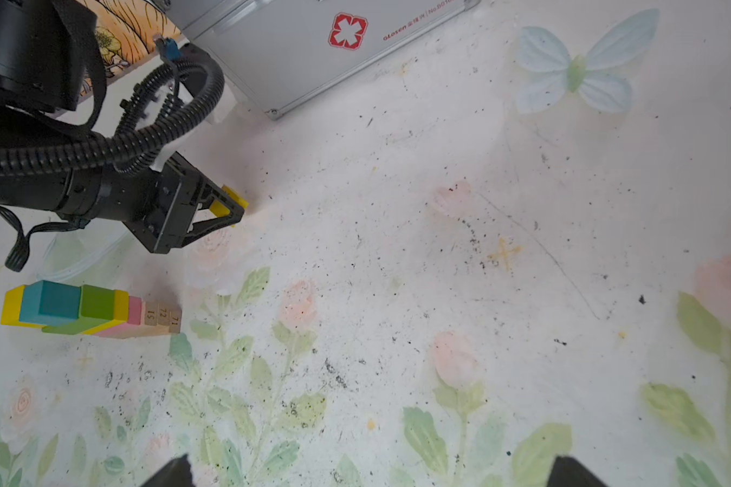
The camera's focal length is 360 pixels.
- Current distance from fingertips to the green bar @ (97, 297) in mm?
- 370 mm
- Is the yellow slab @ (118, 320) right of the gripper or left of it?
- left
- The yellow slab @ (118, 320): how far in front of the fingers, along the direction the hand points in mm?
- 247 mm
